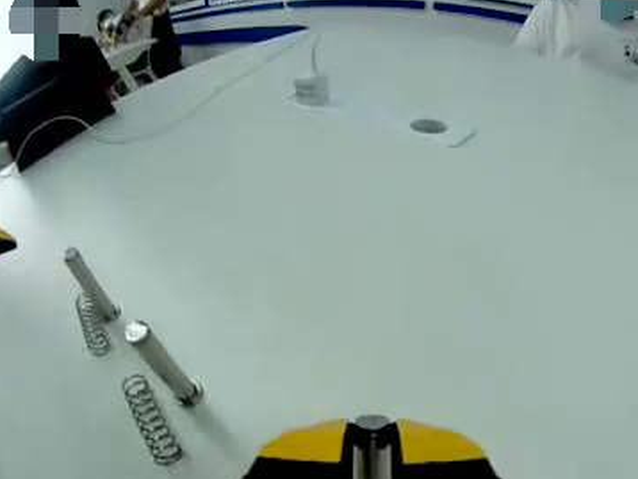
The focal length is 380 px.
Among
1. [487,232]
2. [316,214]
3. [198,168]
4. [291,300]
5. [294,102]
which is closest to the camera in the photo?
[291,300]

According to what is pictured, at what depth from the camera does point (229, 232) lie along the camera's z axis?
285 millimetres

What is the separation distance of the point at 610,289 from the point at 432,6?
2.233 m

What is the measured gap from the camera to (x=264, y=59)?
2.477 feet

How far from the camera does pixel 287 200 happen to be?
0.309 metres

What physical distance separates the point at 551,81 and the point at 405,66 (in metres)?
0.272

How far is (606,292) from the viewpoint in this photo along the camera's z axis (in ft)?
0.620

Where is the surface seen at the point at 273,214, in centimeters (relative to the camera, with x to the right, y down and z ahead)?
(-3.6, -2.0, 29.6)

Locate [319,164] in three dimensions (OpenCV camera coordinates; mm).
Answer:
(0, -70, 349)

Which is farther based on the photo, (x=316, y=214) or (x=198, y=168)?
(x=198, y=168)

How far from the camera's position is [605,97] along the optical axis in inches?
18.91

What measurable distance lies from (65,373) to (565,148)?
1.630ft

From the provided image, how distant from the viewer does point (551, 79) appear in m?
0.550

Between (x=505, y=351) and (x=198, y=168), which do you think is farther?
(x=198, y=168)

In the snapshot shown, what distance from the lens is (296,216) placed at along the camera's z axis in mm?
289

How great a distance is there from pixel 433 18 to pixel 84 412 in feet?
7.781

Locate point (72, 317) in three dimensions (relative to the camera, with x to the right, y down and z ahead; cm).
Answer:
(-18.9, 5.7, 23.5)

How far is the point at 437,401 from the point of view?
0.532ft

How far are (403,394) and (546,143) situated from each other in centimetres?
33.1

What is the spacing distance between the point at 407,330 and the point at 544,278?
0.100 m

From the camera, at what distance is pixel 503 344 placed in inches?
7.03

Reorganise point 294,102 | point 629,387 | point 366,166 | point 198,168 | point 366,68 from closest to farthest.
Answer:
1. point 629,387
2. point 366,166
3. point 198,168
4. point 294,102
5. point 366,68

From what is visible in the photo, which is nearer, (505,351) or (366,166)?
(505,351)
